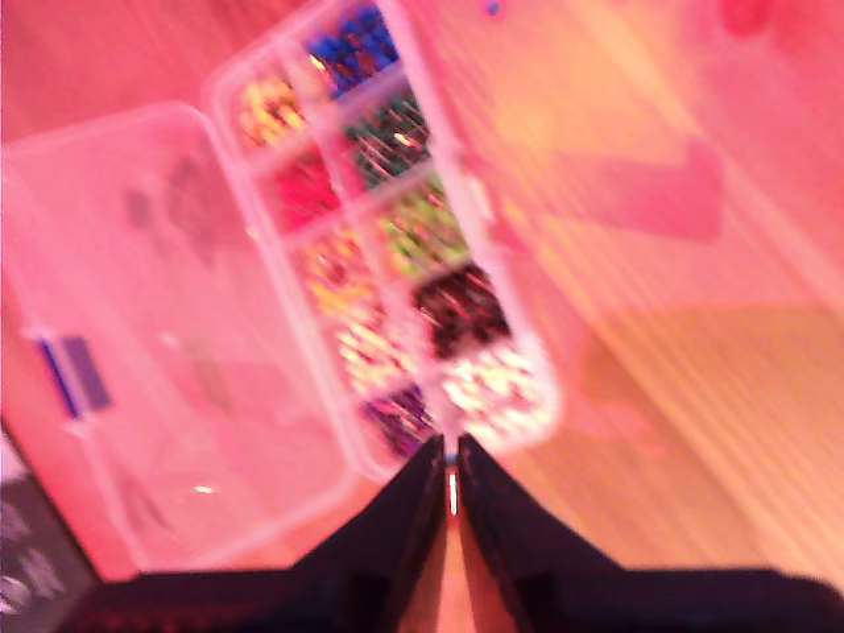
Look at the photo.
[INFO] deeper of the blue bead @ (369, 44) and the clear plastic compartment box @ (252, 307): the clear plastic compartment box
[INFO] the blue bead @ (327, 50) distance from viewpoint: 166 millimeters
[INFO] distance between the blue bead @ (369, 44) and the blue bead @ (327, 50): 14 millimeters
